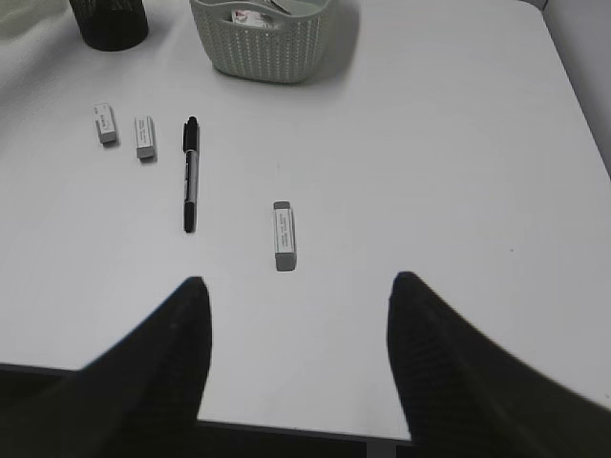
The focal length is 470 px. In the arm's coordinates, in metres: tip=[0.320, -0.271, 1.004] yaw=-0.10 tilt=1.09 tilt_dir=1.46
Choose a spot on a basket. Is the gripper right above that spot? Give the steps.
Basket: pixel (284, 52)
Going straight down, the gripper lands: below the image
Gap right in the image ≈ -0.008 m
Gap up in the image ≈ 0.372 m
Image right, in the arm's axes = (cos(yaw), sin(yaw)) = (cos(-0.10), sin(-0.10)) = (0.995, -0.100)
Image up, in the arm's axes = (-sin(yaw), cos(yaw)) = (0.100, 0.995)
Move = gap right * image right + gap up * image up = -0.008 * (0.995, -0.100) + 0.372 * (0.100, 0.995) = (0.029, 0.371) m
Target = tip + move = (0.320, -0.271) + (0.029, 0.371) = (0.349, 0.100) m
Length of the move = sqrt(0.029^2 + 0.371^2) = 0.372 m
Lined up (within 0.02 m)? 0.372 >= 0.02, so no
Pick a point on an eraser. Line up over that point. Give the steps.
Eraser: pixel (105, 121)
Going straight down, the gripper lands: below the image
Gap right in the image ≈ -0.186 m
Gap up in the image ≈ 0.310 m
Image right, in the arm's axes = (cos(yaw), sin(yaw)) = (cos(-0.10), sin(-0.10)) = (0.995, -0.100)
Image up, in the arm's axes = (-sin(yaw), cos(yaw)) = (0.100, 0.995)
Move = gap right * image right + gap up * image up = -0.186 * (0.995, -0.100) + 0.310 * (0.100, 0.995) = (-0.154, 0.327) m
Target = tip + move = (0.320, -0.271) + (-0.154, 0.327) = (0.166, 0.056) m
Length of the move = sqrt((-0.154)^2 + 0.327^2) = 0.361 m
Lined up before moving (within 0.02 m)? 0.361 >= 0.02, so no
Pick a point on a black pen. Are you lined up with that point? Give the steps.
Black pen: pixel (192, 129)
Going straight down, the gripper lands: below the image
Gap right in the image ≈ -0.101 m
Gap up in the image ≈ 0.301 m
Image right, in the arm's axes = (cos(yaw), sin(yaw)) = (cos(-0.10), sin(-0.10)) = (0.995, -0.100)
Image up, in the arm's axes = (-sin(yaw), cos(yaw)) = (0.100, 0.995)
Move = gap right * image right + gap up * image up = -0.101 * (0.995, -0.100) + 0.301 * (0.100, 0.995) = (-0.070, 0.310) m
Target = tip + move = (0.320, -0.271) + (-0.070, 0.310) = (0.250, 0.039) m
Length of the move = sqrt((-0.070)^2 + 0.310^2) = 0.318 m
Lined up (within 0.02 m)? 0.318 >= 0.02, so no
